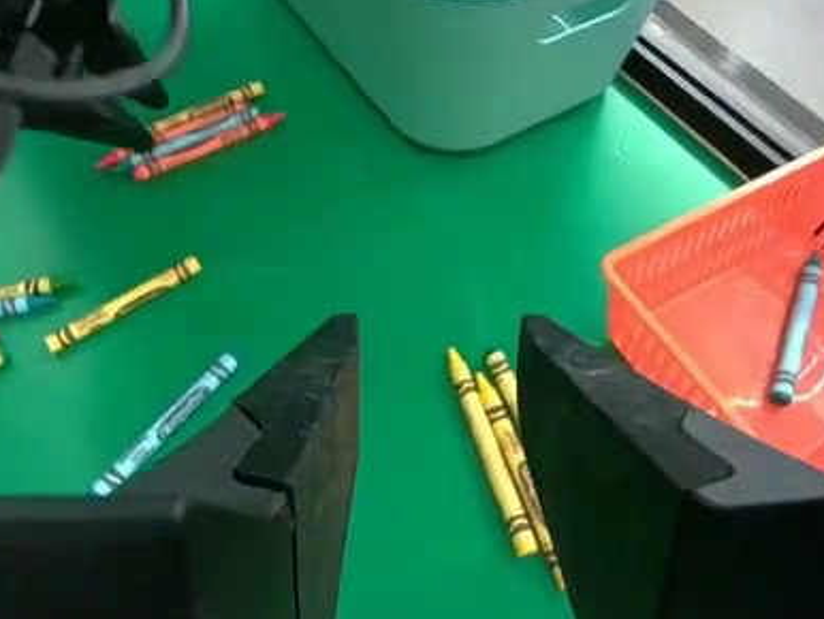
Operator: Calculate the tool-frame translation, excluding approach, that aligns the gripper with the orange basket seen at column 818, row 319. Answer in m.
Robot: Right 0.197 m, then down 0.098 m.
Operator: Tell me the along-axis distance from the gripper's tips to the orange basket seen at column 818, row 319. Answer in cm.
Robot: 20.1 cm.
